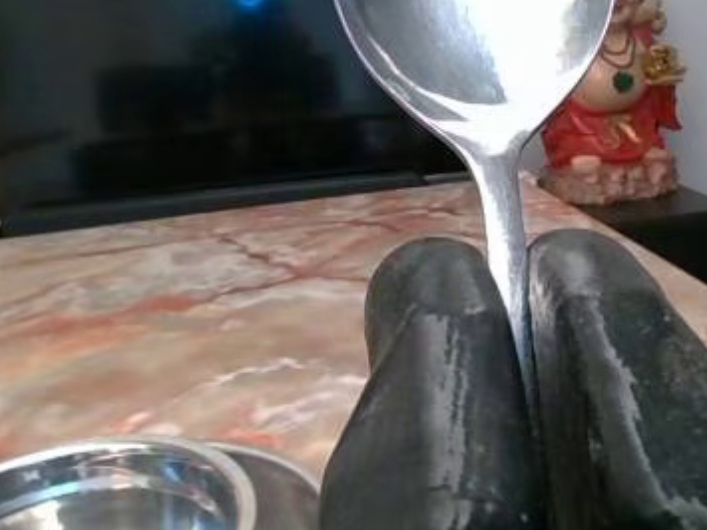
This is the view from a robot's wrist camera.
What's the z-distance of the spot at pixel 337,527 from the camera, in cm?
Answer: 6.7
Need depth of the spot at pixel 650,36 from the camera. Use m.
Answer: 1.547
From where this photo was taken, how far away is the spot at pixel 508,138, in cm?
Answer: 10.9
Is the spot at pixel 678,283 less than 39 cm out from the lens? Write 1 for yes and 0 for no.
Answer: 0
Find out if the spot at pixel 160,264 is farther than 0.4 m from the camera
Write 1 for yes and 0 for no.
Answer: 1
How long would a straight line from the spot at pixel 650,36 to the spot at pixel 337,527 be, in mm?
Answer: 1662
